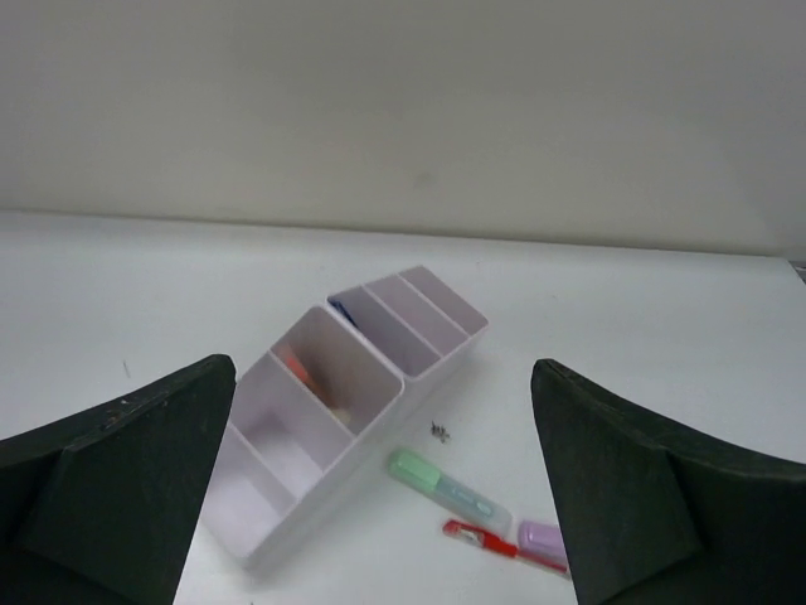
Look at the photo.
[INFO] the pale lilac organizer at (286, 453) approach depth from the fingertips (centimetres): 9.3
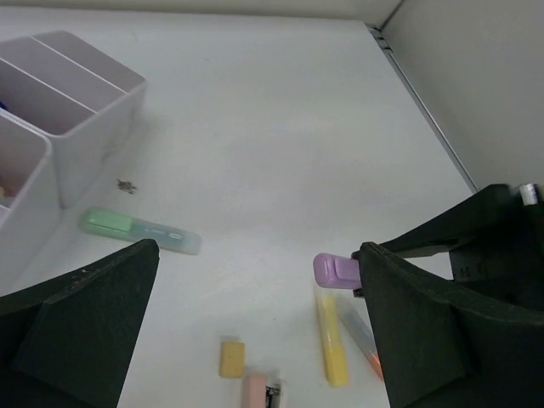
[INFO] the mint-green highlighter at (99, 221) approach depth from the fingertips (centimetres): 11.8
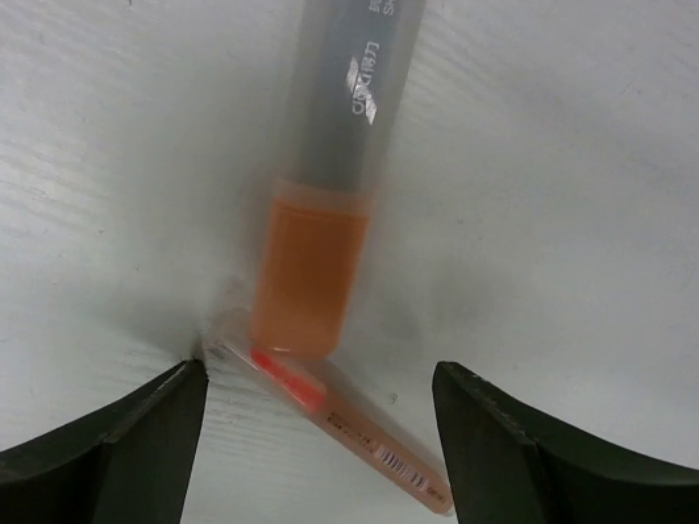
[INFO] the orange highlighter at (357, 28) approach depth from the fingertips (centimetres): 3.4
